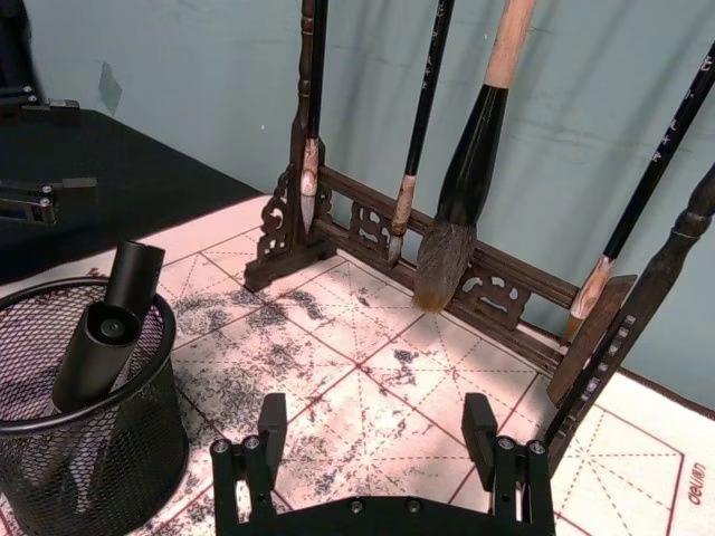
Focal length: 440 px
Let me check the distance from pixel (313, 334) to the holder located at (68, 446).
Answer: approx. 190 mm
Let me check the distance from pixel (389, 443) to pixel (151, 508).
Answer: approx. 133 mm
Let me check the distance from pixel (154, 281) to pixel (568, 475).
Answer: approx. 257 mm
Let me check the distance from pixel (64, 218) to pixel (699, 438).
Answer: approx. 567 mm
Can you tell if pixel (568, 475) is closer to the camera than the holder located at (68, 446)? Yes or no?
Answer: no
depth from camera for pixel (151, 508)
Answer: approx. 216 mm
